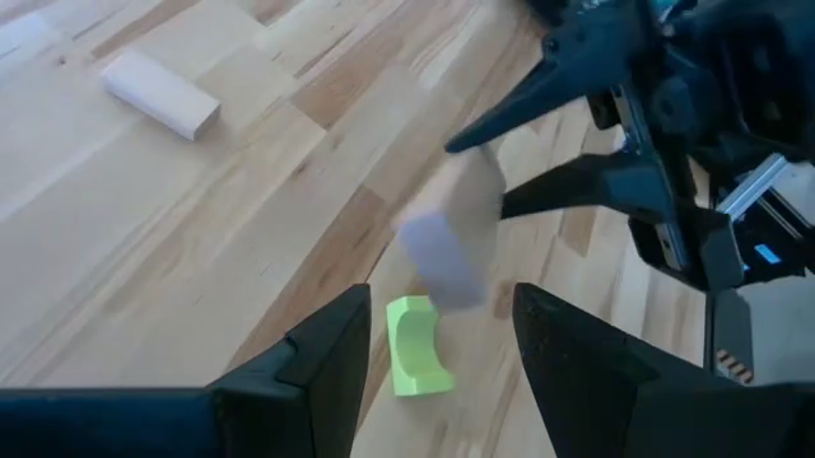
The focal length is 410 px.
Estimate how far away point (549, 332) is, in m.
0.085
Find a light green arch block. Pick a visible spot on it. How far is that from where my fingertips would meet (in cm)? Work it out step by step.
Where the fingertips would meet: at (448, 305), depth ≈ 11.0 cm
Light green arch block: at (417, 346), depth ≈ 27.6 cm
Ahead = object depth - fingertip depth = 27.6 - 11.0 = 16.6 cm
Right of the fingertips ≈ -0.6 cm
Down from the fingertips ≈ 5.7 cm
Total distance = √(ahead² + right² + down²) = √(16.6² + (-0.6)² + 5.7²) = 17.6 cm
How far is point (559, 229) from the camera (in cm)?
40.1
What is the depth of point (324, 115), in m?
0.317
